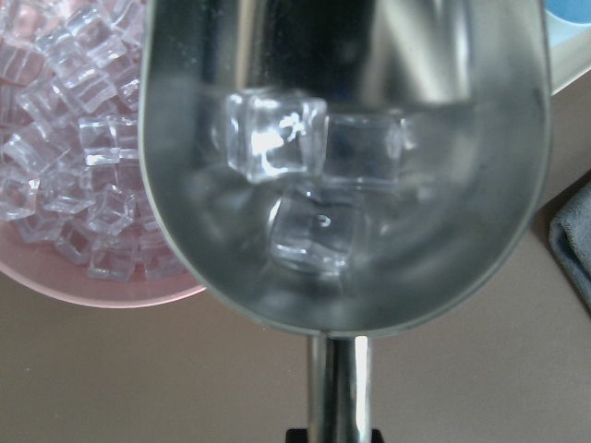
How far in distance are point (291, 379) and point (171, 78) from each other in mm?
245

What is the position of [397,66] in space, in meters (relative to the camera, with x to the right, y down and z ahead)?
(0.032, -0.048, 0.135)

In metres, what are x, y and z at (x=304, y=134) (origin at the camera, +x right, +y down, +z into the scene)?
(0.002, -0.027, 0.136)

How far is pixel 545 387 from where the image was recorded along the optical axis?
1.108 feet

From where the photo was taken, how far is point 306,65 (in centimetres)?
13.6

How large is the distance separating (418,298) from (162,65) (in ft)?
0.34

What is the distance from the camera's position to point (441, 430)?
0.32 metres

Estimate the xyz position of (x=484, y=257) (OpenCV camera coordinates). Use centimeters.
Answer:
(5.5, 1.1, 12.5)

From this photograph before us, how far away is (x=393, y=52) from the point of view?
0.13m

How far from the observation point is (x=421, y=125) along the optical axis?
0.452 ft

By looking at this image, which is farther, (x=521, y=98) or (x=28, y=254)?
(x=28, y=254)

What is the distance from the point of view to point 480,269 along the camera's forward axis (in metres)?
0.12

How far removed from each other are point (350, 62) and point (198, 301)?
0.734ft

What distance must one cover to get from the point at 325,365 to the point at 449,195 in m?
0.07

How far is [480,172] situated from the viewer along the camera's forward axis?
0.13 m

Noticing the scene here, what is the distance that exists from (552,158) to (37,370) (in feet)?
1.40

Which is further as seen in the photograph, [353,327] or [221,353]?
[221,353]

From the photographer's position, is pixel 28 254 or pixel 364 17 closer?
pixel 364 17

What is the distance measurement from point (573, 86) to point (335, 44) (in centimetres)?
32.7

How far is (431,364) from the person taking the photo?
0.33m

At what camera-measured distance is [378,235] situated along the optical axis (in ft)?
0.43

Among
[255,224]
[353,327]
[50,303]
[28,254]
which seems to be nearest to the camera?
[353,327]

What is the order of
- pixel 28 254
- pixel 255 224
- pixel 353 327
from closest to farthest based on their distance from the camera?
pixel 353 327 → pixel 255 224 → pixel 28 254
